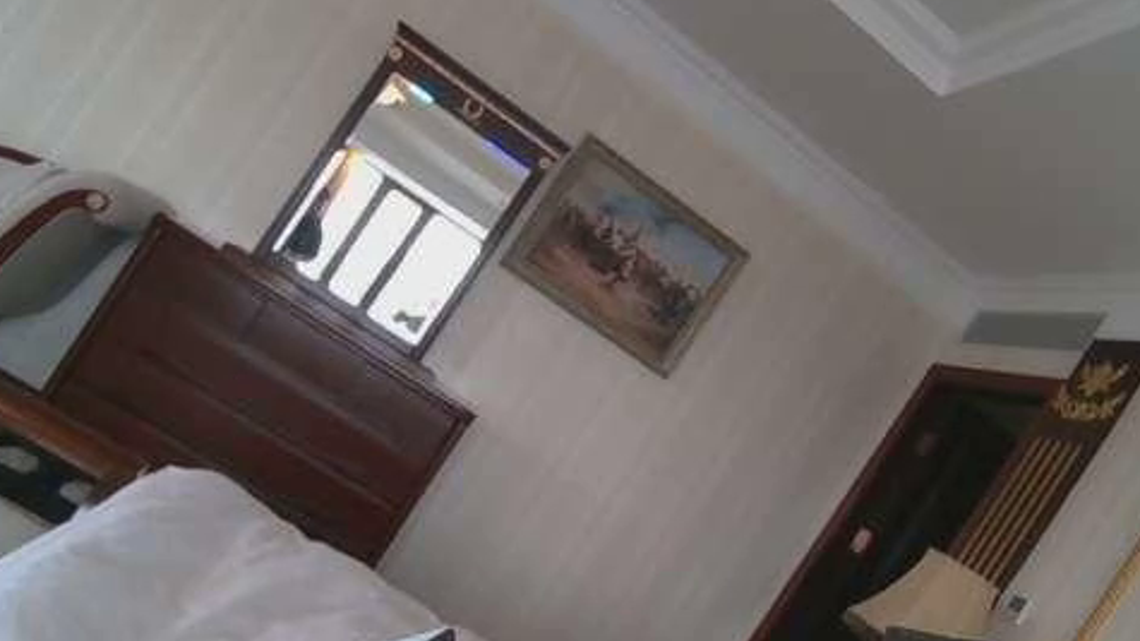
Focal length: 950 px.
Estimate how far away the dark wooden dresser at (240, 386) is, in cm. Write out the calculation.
True size ~ 110.8 cm
Edge pixels: (108, 298), (413, 502)
Apparent size = sqrt((413 - 108)**2 + (502 - 298)**2) = 367 px
Distance = focal length * true size / apparent size = 950 * 110.8 / 367 = 286.8 cm
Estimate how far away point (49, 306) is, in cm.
303.0
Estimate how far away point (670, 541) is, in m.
3.838
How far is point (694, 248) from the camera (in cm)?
369.4
